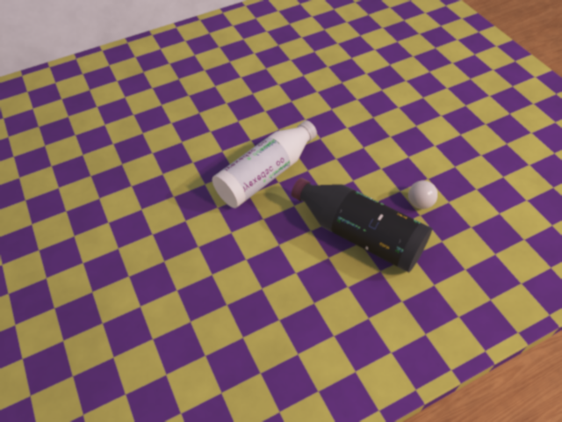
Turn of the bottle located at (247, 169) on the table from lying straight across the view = 44°
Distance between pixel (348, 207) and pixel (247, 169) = 0.16 m
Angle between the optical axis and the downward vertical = 37°
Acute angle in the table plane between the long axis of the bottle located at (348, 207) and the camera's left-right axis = 35°
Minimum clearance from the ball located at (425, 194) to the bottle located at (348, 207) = 0.04 m
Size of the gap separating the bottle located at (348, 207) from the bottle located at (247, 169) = 0.04 m
